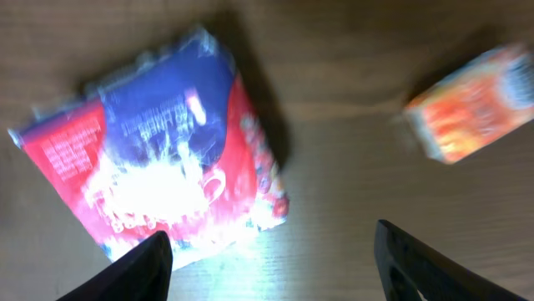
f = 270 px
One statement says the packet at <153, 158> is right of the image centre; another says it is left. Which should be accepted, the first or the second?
the second
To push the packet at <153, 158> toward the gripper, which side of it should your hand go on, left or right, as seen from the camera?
left
